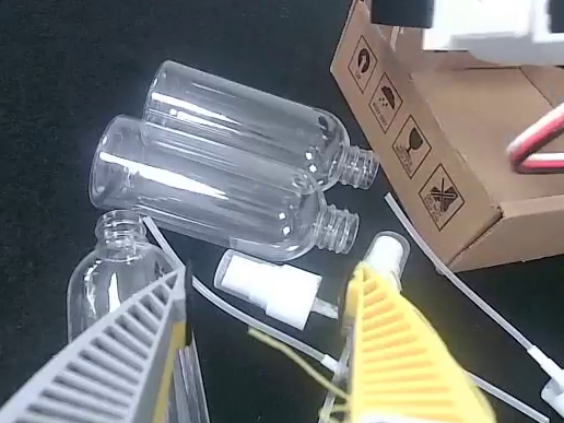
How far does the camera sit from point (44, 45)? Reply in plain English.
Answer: Point (44, 45) sits about 29.7 cm away.
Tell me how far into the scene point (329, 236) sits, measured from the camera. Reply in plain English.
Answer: Close to 22.3 cm.
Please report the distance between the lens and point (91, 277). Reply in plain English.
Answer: That's 18.2 cm.
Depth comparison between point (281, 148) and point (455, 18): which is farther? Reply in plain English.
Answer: Point (281, 148) sits farther back.
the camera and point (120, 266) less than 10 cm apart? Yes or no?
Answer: no
